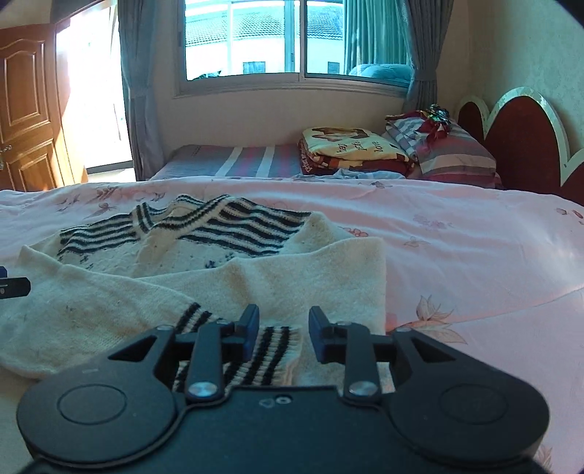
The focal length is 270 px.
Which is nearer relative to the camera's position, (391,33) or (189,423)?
(189,423)

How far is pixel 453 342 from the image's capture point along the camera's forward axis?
17.0cm

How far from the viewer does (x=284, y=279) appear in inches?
8.85

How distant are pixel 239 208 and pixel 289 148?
56.22 inches

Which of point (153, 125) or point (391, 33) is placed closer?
point (153, 125)

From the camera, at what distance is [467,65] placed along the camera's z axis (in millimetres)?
1303

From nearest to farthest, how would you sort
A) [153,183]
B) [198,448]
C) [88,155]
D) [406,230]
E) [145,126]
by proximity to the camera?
[198,448] → [406,230] → [153,183] → [145,126] → [88,155]

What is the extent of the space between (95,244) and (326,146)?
1121 mm

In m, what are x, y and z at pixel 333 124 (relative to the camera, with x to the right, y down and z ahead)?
(0.315, -0.830, 1.662)

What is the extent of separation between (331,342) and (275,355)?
0.268ft

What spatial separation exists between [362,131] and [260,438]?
1706 mm

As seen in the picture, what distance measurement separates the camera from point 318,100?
62.49 inches

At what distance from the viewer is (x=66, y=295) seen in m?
0.19

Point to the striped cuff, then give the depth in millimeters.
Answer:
[270,350], 170 millimeters

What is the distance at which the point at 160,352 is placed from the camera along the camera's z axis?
2.83 inches

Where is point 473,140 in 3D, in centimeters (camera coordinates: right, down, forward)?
(94.4, -54.6, 105.0)

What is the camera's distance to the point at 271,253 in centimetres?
26.2

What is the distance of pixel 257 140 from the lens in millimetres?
1715
